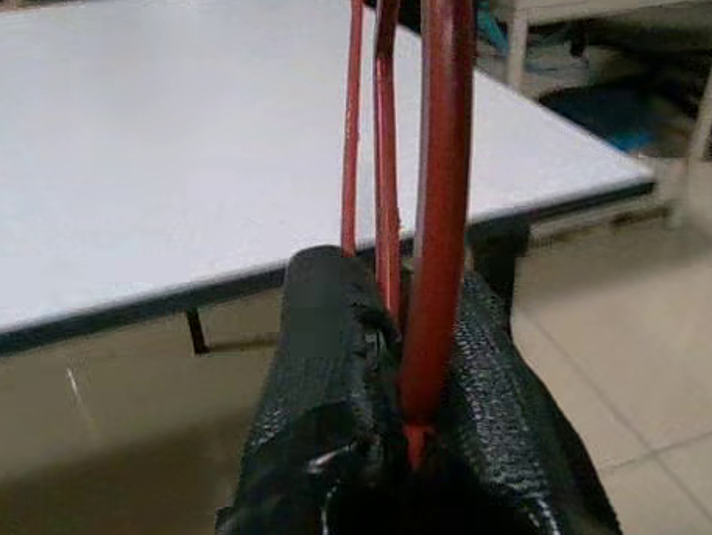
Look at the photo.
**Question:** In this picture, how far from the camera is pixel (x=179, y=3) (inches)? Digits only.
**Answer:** 32.1

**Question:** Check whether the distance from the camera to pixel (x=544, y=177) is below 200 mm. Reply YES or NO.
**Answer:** NO

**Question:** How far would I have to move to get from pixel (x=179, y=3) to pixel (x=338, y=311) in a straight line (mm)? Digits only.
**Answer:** 861

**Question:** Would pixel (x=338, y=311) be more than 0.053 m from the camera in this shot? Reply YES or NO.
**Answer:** YES

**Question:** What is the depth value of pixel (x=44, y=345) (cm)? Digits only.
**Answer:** 30.9

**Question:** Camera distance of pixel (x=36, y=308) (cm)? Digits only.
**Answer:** 32.0

